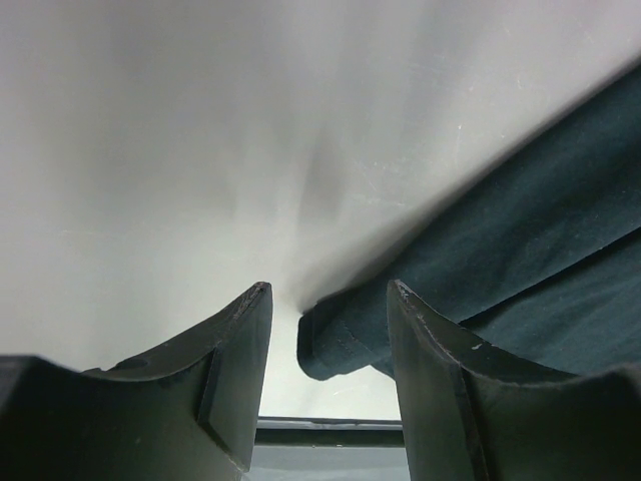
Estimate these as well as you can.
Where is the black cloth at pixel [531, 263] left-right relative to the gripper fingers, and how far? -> 9.2 cm to the right
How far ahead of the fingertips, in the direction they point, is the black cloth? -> 2.5 cm
